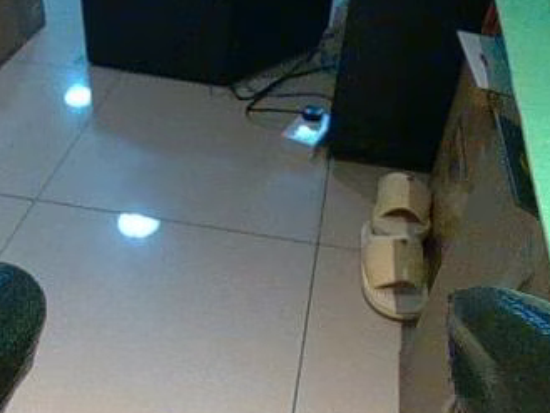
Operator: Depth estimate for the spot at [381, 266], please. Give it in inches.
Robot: Maybe 42.9 in.
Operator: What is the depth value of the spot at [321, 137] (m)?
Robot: Somewhere near 1.391 m.
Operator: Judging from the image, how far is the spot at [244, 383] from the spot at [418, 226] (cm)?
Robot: I'd say 41.0 cm.
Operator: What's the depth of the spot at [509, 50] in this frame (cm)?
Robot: I'd say 57.4 cm.
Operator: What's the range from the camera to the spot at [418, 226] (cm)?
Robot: That's 116.0 cm.
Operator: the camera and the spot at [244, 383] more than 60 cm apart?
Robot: Yes
